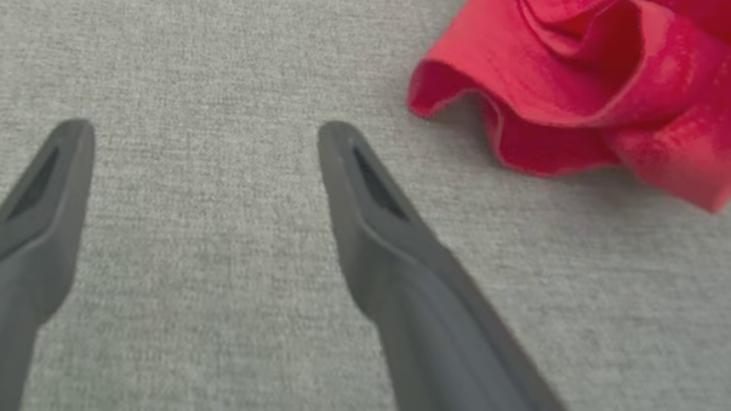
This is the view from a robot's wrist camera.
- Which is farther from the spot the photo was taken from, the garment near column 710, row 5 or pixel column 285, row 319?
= garment near column 710, row 5
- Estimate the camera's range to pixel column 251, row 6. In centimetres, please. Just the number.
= 18.7
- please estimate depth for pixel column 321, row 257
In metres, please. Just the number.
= 0.143
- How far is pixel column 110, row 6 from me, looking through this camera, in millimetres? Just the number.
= 169
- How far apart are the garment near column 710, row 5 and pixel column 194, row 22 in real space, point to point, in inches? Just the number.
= 5.5
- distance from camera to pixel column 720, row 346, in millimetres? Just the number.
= 166
